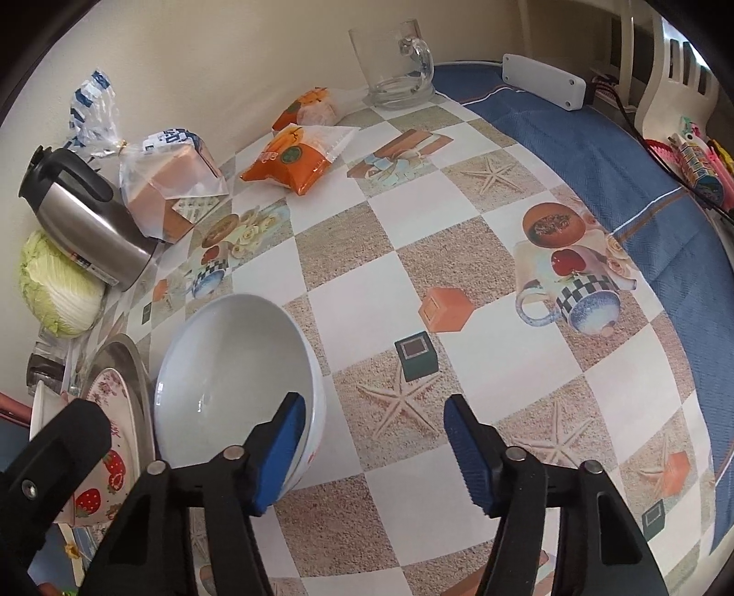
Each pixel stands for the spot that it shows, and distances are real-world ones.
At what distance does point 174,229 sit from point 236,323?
23.5cm

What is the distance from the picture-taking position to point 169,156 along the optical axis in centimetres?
20.3

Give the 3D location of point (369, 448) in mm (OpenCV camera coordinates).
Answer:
(-1, 68, 141)

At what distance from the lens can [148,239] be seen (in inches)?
11.94

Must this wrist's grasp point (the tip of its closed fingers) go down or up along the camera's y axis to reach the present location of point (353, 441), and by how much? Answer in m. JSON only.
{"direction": "down", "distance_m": 0.029}

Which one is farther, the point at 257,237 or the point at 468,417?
the point at 257,237

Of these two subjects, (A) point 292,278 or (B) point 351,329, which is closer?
(B) point 351,329

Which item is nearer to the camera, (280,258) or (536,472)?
(536,472)

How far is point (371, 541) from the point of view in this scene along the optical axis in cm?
12.0

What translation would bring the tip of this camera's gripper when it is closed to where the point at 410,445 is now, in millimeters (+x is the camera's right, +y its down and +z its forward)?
(19, 27, 7)

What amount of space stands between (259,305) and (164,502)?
10.3 cm

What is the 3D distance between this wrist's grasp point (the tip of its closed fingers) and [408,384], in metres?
0.027

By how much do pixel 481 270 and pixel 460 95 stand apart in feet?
0.859

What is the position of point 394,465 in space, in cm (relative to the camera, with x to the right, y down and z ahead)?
(1.2, 7.4, 13.4)

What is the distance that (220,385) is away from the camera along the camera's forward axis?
156mm

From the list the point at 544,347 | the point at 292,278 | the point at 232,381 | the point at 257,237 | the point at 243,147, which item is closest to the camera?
the point at 544,347

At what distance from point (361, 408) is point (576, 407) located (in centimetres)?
11.9

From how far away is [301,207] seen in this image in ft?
0.754

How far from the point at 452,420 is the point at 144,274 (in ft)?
1.354

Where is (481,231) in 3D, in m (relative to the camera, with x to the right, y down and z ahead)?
(0.073, -0.061, 0.170)

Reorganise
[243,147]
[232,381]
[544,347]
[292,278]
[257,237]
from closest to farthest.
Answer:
[544,347] < [232,381] < [292,278] < [257,237] < [243,147]

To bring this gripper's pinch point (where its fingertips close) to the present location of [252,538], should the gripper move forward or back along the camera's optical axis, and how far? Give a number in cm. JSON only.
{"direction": "back", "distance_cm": 8.3}

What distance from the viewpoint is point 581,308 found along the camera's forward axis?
13.2cm

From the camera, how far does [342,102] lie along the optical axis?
0.865ft

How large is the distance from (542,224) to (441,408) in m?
0.139

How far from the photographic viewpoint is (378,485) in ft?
0.434

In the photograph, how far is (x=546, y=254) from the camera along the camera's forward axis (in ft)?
0.496
